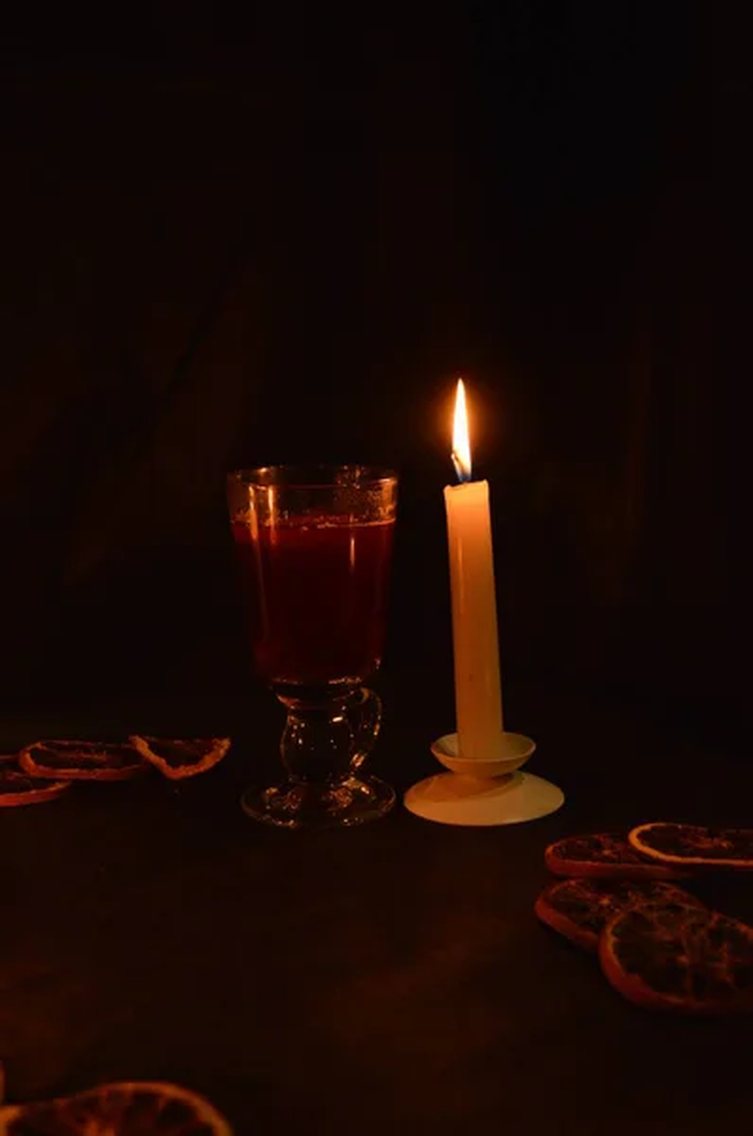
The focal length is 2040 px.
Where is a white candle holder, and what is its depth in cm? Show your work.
Position in the image: (483, 786)
Endpoints: (405, 794), (560, 790)
Size in pixels = sqrt((560 - 405)**2 + (794 - 790)**2) = 155 px
Physical size ~ 6.7 cm
Depth = focal length * physical size / size in pixels = 2040 * 6.7 / 155 = 88.2 cm
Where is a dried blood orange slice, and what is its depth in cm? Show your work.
Position in the image: (598, 905)
Endpoints: (538, 915), (693, 896)
Size in pixels = sqrt((693 - 538)**2 + (915 - 896)**2) = 156 px
Physical size ~ 5.8 cm
Depth = focal length * physical size / size in pixels = 2040 * 5.8 / 156 = 75.8 cm
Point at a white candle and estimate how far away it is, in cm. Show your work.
Position in the image: (472, 603)
Endpoints: (460, 379), (483, 758)
Size in pixels = sqrt((483 - 460)**2 + (758 - 379)**2) = 380 px
Physical size ~ 16.3 cm
Depth = focal length * physical size / size in pixels = 2040 * 16.3 / 380 = 87.5 cm
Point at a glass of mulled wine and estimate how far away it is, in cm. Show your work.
Position in the image: (318, 629)
Endpoints: (311, 470), (326, 826)
Size in pixels = sqrt((326 - 311)**2 + (826 - 470)**2) = 356 px
Physical size ~ 15.3 cm
Depth = focal length * physical size / size in pixels = 2040 * 15.3 / 356 = 87.7 cm
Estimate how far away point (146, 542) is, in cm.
106.6
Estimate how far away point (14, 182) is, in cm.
100.8
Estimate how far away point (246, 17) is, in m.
1.02
